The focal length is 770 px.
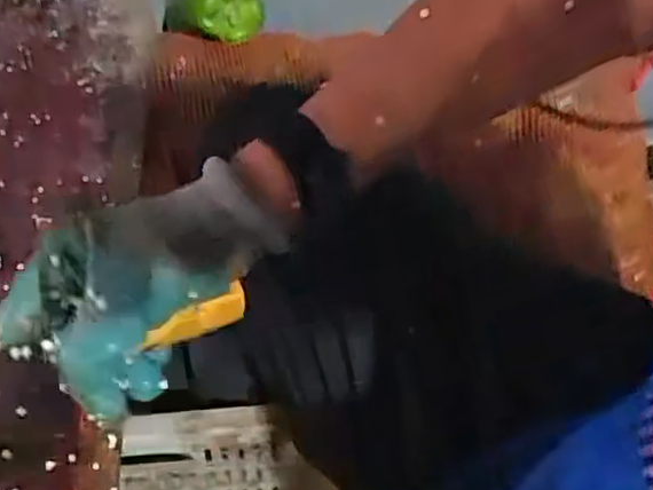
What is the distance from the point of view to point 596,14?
1.236 feet

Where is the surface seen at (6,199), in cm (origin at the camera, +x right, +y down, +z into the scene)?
(-24.7, -3.5, 57.4)

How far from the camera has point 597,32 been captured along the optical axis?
0.384 meters

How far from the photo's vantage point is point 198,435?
0.566 meters

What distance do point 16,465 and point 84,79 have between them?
1.215 feet

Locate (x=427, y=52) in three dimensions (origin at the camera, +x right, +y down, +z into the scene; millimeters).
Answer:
(44, -87, 380)

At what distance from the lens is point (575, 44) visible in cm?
38.8

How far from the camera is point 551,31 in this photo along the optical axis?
15.01 inches

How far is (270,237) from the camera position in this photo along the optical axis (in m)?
0.362

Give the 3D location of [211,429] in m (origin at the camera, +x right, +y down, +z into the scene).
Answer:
(-0.088, 0.140, 0.566)

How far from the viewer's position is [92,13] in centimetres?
73.9

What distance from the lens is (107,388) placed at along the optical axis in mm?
358

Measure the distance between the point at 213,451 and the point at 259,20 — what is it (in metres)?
0.495

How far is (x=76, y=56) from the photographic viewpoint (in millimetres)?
694
